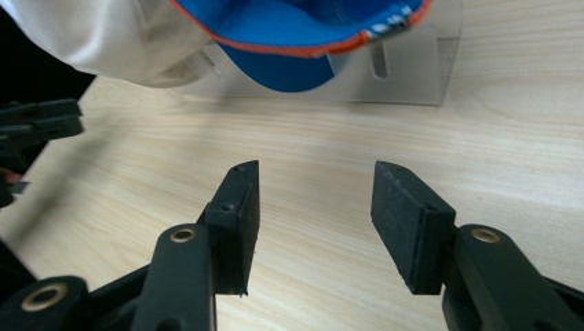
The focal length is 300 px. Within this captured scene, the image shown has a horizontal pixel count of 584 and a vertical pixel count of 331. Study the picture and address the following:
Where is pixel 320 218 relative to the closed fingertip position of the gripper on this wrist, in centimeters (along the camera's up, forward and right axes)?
(-3.0, 9.2, 1.1)

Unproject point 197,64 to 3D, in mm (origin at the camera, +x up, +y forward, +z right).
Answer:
(93, 276, -87)

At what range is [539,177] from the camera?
0.157 meters

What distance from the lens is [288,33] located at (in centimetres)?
13.1

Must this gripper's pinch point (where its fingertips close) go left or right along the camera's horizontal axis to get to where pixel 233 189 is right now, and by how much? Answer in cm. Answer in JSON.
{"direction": "left", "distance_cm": 2.5}

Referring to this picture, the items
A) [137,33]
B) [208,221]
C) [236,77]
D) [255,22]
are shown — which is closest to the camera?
[208,221]

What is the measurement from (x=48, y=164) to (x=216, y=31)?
18.24 inches

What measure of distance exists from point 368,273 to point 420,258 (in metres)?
0.108

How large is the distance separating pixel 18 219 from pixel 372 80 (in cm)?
49.3

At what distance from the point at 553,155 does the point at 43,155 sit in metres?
0.621

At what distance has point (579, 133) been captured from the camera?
0.158 metres

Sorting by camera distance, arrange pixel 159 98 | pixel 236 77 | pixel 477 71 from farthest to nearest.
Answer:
pixel 159 98, pixel 236 77, pixel 477 71

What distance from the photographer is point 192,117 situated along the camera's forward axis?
0.331 m

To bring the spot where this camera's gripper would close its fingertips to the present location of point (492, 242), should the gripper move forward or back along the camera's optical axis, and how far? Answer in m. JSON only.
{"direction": "back", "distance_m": 0.047}

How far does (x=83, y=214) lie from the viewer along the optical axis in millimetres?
340

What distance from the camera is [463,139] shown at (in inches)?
7.27

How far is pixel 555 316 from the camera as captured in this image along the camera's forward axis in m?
0.046

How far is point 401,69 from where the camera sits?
183 mm

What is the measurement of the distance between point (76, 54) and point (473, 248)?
22.9 centimetres

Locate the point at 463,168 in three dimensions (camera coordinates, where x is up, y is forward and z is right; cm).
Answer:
(-0.2, 17.7, 10.2)

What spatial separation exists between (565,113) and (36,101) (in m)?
1.227

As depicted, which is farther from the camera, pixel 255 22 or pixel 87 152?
pixel 87 152

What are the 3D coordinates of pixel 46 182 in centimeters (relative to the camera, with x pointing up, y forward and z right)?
(-2.5, 42.4, -35.0)

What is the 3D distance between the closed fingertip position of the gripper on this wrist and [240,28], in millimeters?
77

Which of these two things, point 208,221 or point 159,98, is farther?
point 159,98

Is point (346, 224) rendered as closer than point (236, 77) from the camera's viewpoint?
Yes

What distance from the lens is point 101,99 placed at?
18.50 inches
